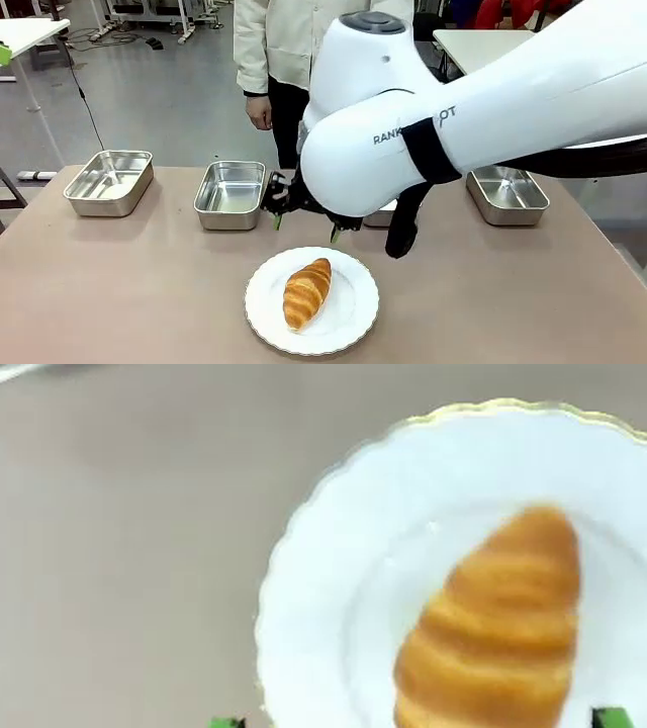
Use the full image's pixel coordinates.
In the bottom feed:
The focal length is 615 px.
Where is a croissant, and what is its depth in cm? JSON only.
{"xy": [489, 659], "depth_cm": 21.7}
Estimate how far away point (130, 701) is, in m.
0.319
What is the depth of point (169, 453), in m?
0.273
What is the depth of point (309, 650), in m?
0.269
